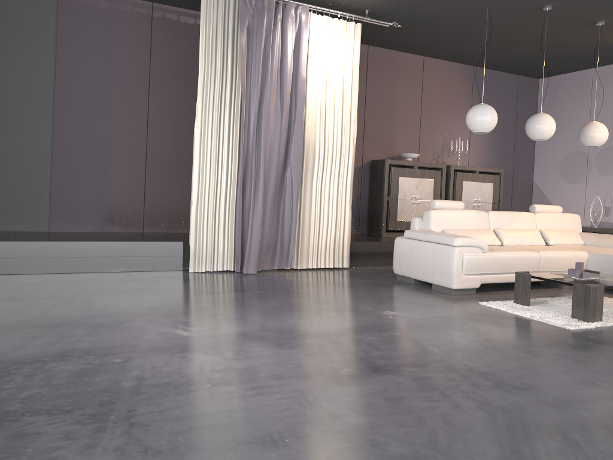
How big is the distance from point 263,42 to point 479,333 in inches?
140

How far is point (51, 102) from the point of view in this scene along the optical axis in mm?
5796

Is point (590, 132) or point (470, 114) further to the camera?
point (590, 132)

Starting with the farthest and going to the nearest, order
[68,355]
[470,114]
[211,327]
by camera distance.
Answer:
[470,114] > [211,327] > [68,355]

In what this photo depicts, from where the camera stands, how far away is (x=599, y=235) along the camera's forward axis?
20.6 ft

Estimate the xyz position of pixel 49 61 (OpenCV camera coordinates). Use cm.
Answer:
(-279, -155, 577)

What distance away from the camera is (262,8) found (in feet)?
17.7

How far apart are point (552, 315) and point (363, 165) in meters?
3.93

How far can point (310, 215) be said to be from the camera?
5.95 m

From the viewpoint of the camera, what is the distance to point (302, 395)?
2.28 metres

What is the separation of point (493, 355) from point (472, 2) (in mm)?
4137

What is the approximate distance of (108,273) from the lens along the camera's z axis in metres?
5.10

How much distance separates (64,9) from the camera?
5798 mm

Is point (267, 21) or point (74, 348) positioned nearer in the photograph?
point (74, 348)

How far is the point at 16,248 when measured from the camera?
480cm

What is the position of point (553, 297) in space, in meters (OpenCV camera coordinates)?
(2.31, 0.88, 4.97)

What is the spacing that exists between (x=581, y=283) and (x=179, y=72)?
15.9 ft

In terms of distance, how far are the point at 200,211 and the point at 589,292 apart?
354 centimetres

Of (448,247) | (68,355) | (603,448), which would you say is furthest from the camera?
(448,247)

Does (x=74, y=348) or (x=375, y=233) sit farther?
(x=375, y=233)

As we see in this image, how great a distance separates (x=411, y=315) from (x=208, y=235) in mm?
2410

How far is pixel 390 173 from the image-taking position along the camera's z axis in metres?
7.36

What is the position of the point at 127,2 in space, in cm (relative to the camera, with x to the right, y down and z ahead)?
(-206, -230, 608)
